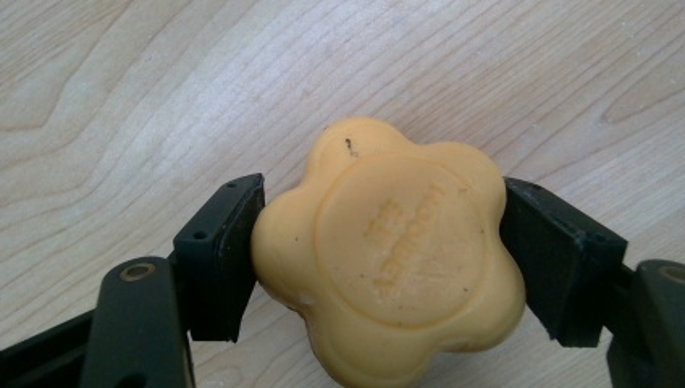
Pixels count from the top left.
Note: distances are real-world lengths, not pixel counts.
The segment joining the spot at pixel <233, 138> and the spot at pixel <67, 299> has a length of nine centimetres.
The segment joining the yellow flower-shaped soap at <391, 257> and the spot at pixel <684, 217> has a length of fourteen centimetres.
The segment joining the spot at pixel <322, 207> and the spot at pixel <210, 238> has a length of two centimetres.
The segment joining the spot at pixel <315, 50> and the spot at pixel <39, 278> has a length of fourteen centimetres.
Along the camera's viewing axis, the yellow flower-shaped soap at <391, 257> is seven centimetres out.
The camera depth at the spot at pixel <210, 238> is seven centimetres.
